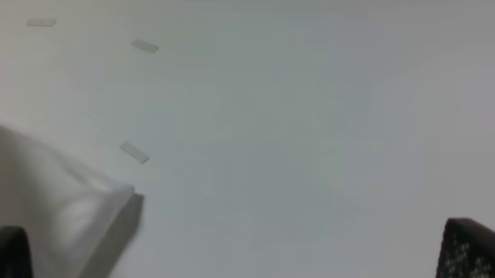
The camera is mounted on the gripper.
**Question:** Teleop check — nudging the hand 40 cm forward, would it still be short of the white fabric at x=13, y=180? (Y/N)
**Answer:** N

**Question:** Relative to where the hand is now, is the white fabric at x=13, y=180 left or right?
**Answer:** Left

